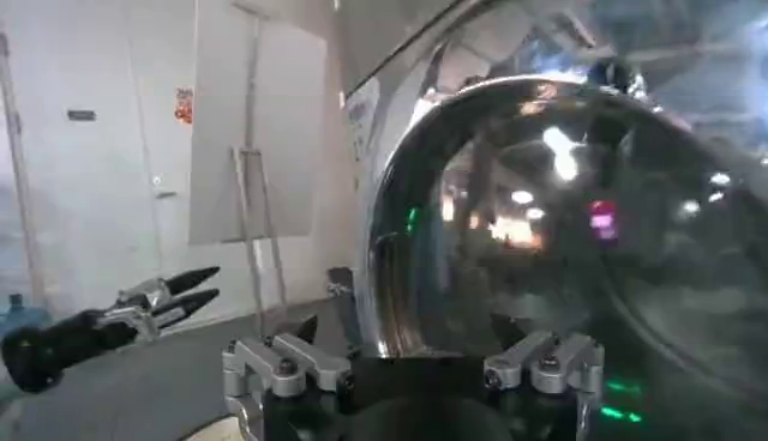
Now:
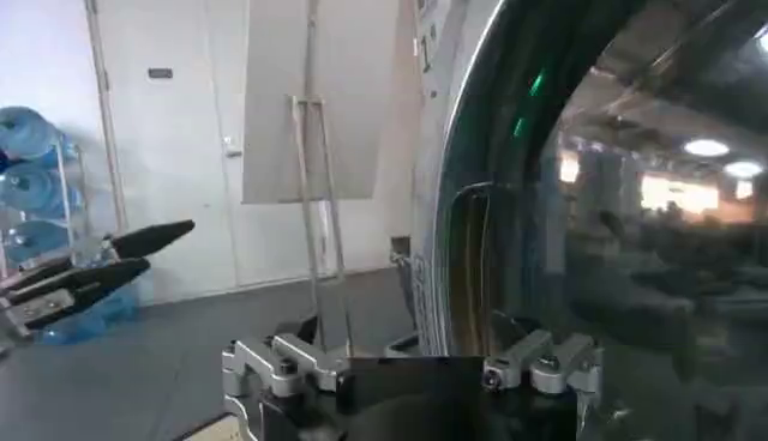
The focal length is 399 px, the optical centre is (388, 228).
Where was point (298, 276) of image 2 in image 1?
[232, 313]
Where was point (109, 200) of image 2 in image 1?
[21, 248]
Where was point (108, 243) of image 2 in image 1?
[163, 283]
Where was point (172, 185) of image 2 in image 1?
[95, 228]
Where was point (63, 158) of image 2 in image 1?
out of view
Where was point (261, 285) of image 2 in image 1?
[193, 326]
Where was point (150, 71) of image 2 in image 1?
[70, 112]
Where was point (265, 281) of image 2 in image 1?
[199, 321]
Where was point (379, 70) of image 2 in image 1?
[312, 122]
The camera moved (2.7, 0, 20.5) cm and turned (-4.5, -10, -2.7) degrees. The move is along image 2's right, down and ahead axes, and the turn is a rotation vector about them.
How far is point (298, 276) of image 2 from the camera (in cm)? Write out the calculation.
Match in image 1: (232, 313)
Lens distortion: small
With the camera's turn undone = (232, 313) rotated by (4.5, 10, 2.7) degrees = (306, 272)
Shift in x = 306 - 298 = 8 px, too small to triangulate
Depth: about 333.5 cm
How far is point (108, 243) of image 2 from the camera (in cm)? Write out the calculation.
Match in image 1: (163, 283)
Lens distortion: small
With the camera's turn undone = (163, 283) rotated by (4.5, 10, 2.7) degrees = (247, 240)
Shift in x = 247 - 108 = 139 px
Pixels from centre = 247 - 388 = -141 px
Depth = (focal length * move right - pixels from centre * move ahead) / shift = (399 * 2.7 - (-141) * 20.5) / 139 = (1077.3 - (-2890.5)) / 139 = 3967.8 / 139 = 28.5 cm
